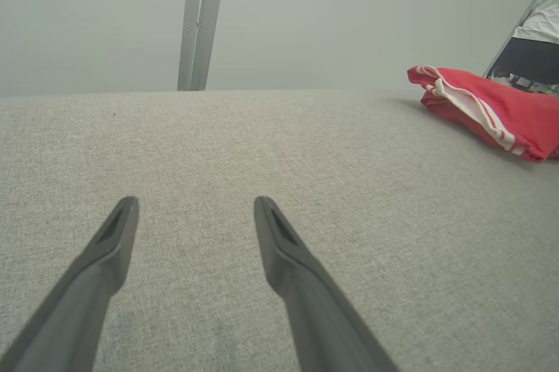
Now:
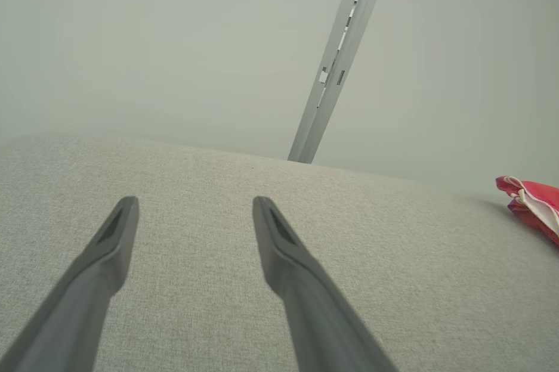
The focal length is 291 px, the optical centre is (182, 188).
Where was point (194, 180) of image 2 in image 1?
[5, 163]
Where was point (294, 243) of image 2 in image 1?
on the gripper
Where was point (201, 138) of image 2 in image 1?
[61, 80]
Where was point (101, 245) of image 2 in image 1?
on the gripper
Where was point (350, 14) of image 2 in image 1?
out of view
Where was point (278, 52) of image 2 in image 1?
out of view
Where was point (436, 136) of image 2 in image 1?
[328, 34]
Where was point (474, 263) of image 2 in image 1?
[425, 191]
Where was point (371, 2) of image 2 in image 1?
out of view
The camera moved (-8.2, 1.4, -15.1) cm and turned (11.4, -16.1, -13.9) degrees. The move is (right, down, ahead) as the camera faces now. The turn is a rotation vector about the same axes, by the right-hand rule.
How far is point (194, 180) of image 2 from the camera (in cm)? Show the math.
In image 1: (5, 163)
Lens distortion: small
Corrected for the turn = (5, 163) rotated by (-11.4, 16.1, 13.9) degrees = (106, 193)
Shift in x = 106 - 194 = -88 px
Pixels from centre = 106 - 182 = -76 px
Depth = (focal length × move right - pixels from centre × move ahead) / shift = (291 × (-8.2) - (-76) × (-15.1)) / (-88) = (-2386.2 - 1147.6) / (-88) = -3533.8 / (-88) = 40.2 cm
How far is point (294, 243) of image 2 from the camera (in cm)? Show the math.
In image 1: it moves with the camera, so can't triangulate
Depth by eye ≈ 8.3 cm
